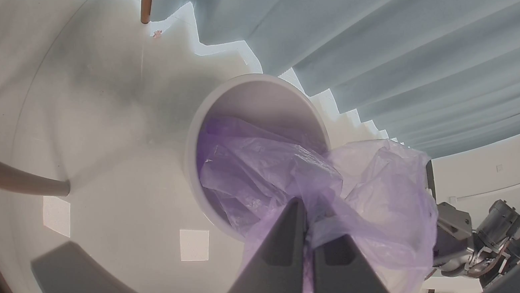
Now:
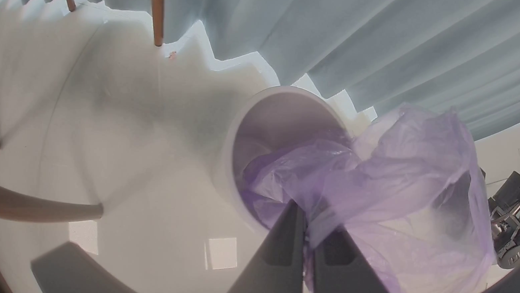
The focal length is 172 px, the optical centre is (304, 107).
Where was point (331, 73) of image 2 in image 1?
[317, 71]
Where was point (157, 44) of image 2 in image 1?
[144, 21]
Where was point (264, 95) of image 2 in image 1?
[242, 80]
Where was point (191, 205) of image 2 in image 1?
[160, 191]
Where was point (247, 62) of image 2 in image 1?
[232, 50]
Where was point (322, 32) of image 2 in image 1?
[311, 27]
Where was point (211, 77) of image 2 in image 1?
[194, 61]
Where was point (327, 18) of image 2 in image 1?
[318, 13]
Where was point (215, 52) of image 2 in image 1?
[201, 35]
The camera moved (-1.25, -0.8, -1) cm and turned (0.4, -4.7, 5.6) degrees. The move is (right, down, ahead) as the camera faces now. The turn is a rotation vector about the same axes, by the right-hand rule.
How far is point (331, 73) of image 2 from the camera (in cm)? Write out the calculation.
In image 1: (317, 71)
Lens distortion: small
Without the rotation = (317, 71) rotated by (-0.4, 4.7, -5.6) degrees = (328, 70)
Shift in x = 328 - 331 = -3 px, too small to triangulate
Estimated depth ≈ 55.9 cm
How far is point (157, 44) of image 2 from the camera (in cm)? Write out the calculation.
In image 1: (144, 21)
Lens distortion: too large to triangulate
Estimated depth ≈ 34.4 cm
